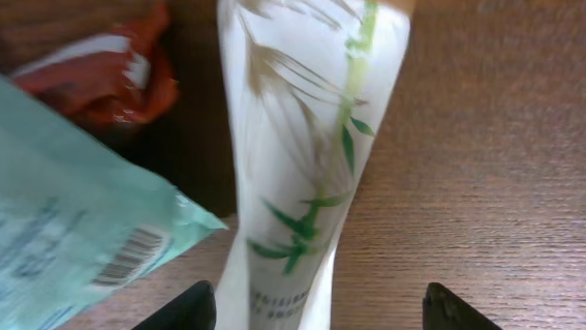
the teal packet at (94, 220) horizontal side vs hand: Left
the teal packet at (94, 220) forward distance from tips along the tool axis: 1 cm
